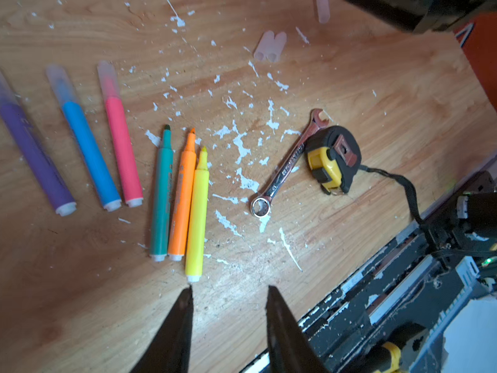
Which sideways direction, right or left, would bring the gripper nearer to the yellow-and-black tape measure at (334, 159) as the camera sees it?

right

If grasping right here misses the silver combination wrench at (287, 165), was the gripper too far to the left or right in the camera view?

left

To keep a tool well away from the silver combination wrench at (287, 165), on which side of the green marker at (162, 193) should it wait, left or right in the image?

left

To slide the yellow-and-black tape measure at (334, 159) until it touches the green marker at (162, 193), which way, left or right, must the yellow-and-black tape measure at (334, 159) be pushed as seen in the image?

left

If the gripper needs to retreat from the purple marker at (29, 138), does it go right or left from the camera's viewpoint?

right

